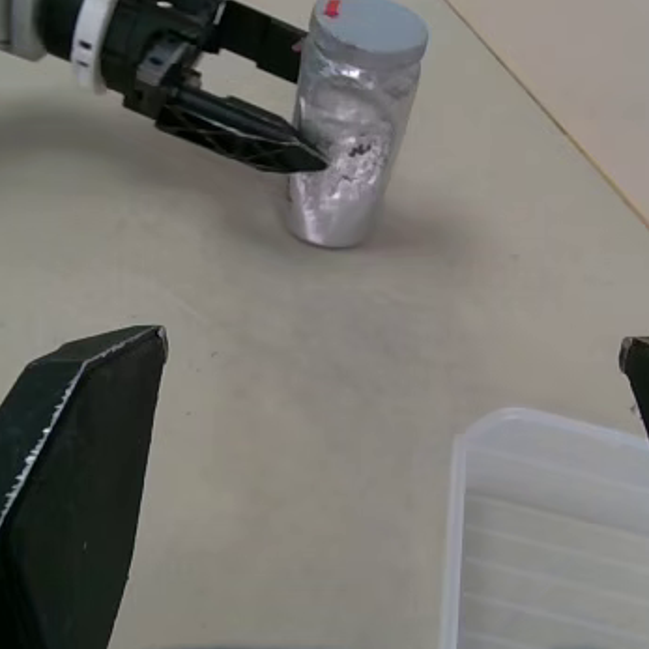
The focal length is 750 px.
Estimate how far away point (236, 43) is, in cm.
36.2
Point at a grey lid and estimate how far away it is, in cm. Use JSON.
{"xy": [365, 30], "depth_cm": 29.8}
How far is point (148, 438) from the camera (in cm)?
9.8
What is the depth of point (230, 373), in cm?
30.4
